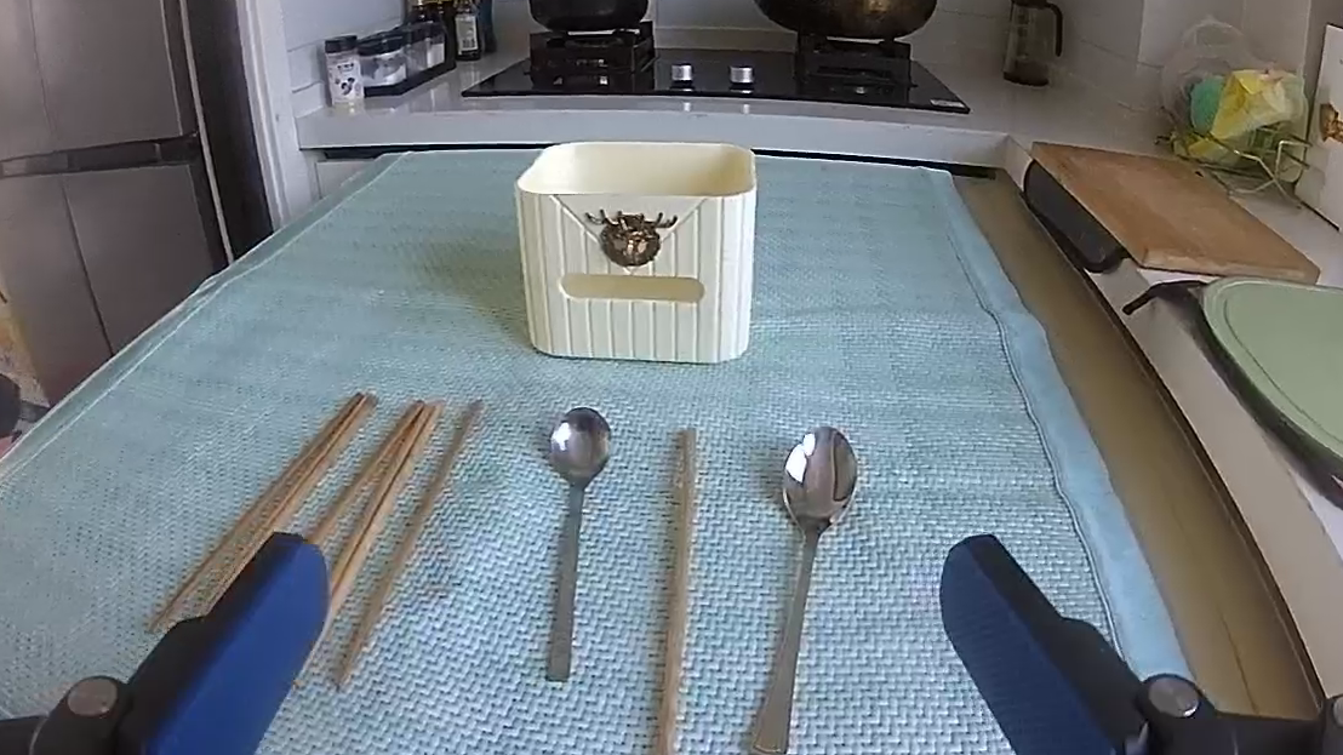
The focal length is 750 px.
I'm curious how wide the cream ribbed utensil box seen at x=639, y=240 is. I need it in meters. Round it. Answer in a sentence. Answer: In reality, the cream ribbed utensil box seen at x=639, y=240 is 0.16 m wide.
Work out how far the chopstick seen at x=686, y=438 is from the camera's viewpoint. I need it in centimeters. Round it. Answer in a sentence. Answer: The chopstick seen at x=686, y=438 appears at a camera distance of 45 cm.
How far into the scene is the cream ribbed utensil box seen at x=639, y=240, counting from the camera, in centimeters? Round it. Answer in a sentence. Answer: In camera coordinates, the cream ribbed utensil box seen at x=639, y=240 has a depth of 49 cm.
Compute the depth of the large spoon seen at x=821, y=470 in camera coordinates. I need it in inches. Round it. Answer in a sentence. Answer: Seen from the camera, the large spoon seen at x=821, y=470 lies at a depth of 16 in.
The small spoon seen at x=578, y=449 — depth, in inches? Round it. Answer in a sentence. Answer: The distance from the camera to the small spoon seen at x=578, y=449 is 17 in.
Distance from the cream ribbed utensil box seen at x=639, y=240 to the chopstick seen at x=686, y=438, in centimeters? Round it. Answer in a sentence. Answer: The direct distance between the chopstick seen at x=686, y=438 and the cream ribbed utensil box seen at x=639, y=240 works out to 13 cm.
